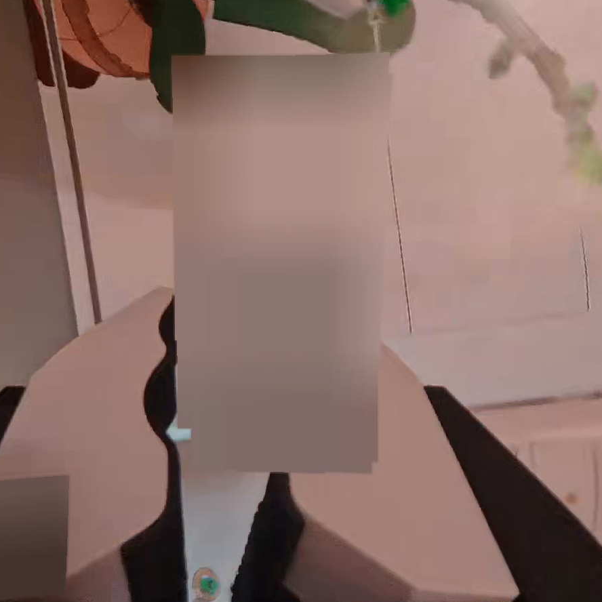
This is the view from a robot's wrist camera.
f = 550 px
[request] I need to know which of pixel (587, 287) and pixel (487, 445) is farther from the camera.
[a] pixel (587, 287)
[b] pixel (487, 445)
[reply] [a]
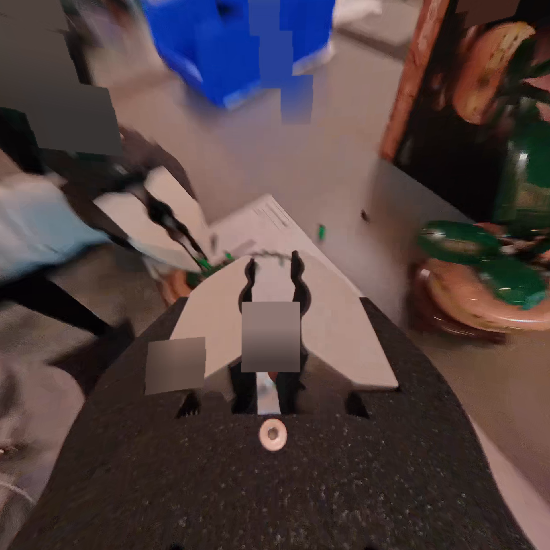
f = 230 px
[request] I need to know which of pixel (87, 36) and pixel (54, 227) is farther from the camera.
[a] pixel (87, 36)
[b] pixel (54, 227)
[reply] [a]
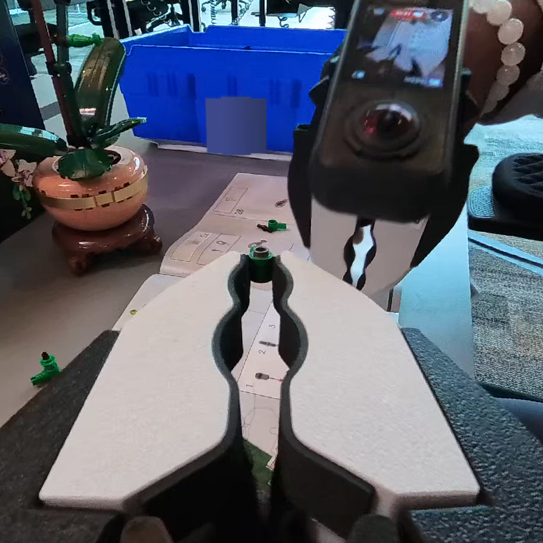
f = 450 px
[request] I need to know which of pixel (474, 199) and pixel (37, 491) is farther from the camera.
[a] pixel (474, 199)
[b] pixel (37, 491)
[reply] [a]
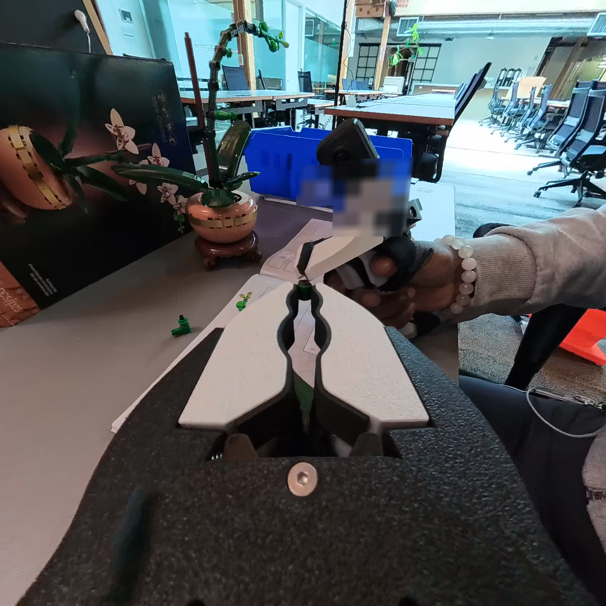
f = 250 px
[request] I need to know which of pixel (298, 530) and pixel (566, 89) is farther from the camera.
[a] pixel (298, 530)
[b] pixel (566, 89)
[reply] [b]
